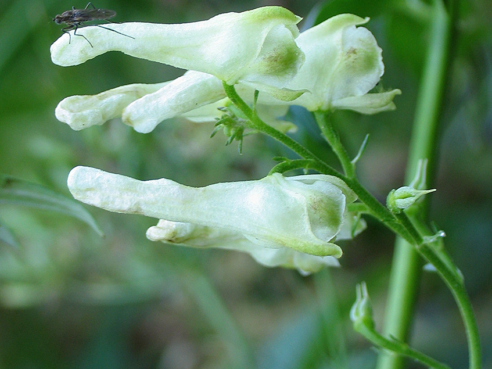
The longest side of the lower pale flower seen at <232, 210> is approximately 21 millimeters.
